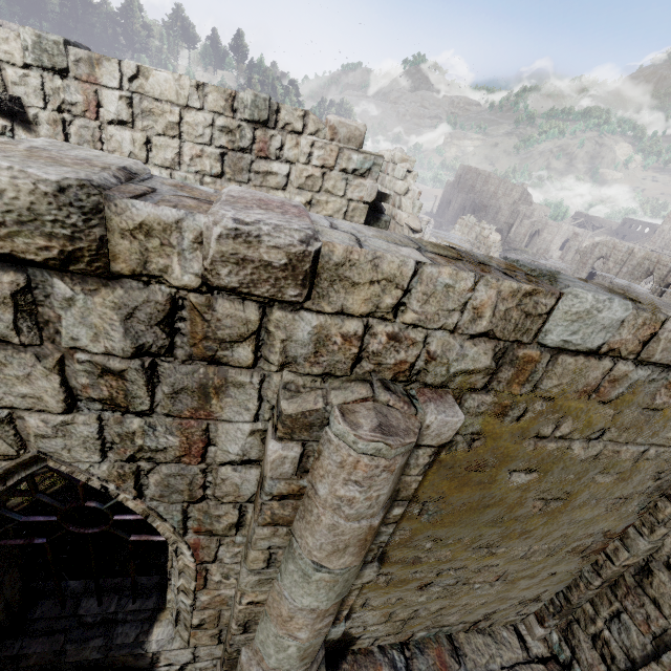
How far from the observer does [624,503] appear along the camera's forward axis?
14.1 feet

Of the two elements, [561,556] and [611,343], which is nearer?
[611,343]

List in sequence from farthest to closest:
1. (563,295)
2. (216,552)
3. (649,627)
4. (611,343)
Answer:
(649,627) > (216,552) > (611,343) > (563,295)

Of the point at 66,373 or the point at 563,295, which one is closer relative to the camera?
the point at 66,373

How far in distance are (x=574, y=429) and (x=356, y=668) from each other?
4.84m

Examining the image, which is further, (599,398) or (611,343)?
(599,398)

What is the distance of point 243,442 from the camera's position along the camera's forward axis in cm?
251

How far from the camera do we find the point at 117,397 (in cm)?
212

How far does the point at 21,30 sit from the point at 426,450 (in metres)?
6.37

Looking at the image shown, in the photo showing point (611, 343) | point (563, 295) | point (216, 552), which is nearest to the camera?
point (563, 295)

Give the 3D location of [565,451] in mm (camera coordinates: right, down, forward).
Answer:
(2296, 1156, 3348)

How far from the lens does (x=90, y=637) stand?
12.4ft

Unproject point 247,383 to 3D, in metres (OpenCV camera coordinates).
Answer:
(-0.58, 0.32, 2.24)

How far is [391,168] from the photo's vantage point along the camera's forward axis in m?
12.8

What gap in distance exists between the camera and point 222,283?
5.96 feet

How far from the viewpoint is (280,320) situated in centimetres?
204

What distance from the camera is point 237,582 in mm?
3459

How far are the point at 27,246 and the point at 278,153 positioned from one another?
4.39 meters

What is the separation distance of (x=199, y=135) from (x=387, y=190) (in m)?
9.46

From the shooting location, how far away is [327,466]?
2.27 metres

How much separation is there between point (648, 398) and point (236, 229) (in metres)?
3.90

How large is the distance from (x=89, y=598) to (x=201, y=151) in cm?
599

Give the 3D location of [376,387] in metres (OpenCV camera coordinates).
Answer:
(0.28, 0.35, 2.25)
